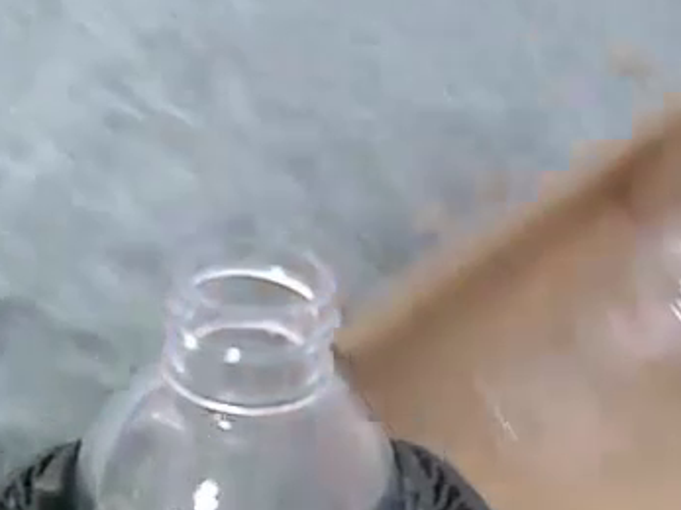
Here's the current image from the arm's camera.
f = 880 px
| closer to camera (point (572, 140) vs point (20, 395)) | point (20, 395) |
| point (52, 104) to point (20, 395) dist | 97 mm |
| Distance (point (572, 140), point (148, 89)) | 154 mm |
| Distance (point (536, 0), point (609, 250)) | 111 mm |
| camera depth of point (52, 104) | 284 mm |
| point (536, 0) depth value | 367 mm |
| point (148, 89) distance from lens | 297 mm |
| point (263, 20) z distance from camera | 324 mm |
